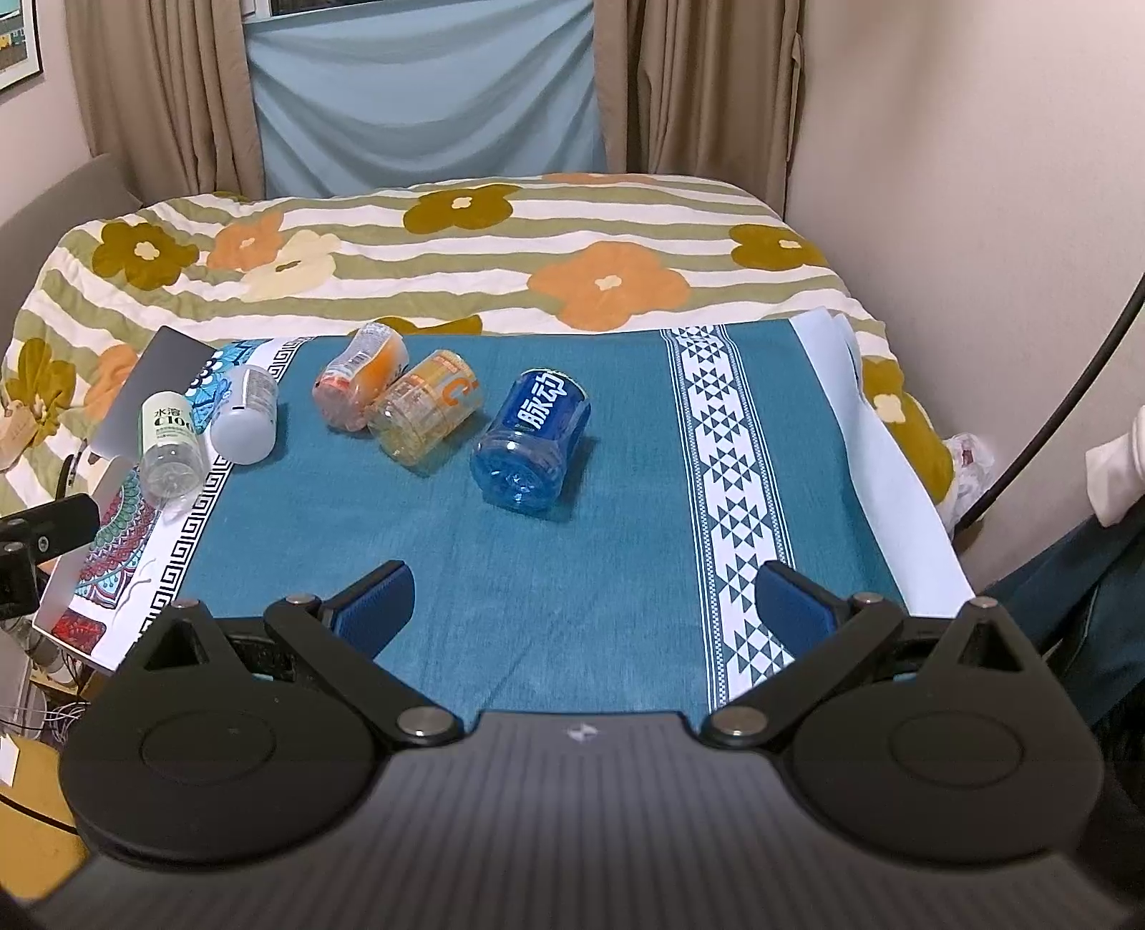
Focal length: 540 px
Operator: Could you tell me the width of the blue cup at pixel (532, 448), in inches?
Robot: Something like 2.3 inches.
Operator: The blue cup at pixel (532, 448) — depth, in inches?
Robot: Roughly 13.1 inches from the viewpoint.
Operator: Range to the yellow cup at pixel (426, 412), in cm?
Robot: I'd say 37.4 centimetres.
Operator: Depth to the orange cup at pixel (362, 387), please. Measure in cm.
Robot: 39.9 centimetres or so.
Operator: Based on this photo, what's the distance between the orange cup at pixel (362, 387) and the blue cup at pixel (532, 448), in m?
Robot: Close to 0.164 metres.
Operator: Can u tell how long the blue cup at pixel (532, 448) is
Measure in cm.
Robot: I'd guess 10.4 centimetres.
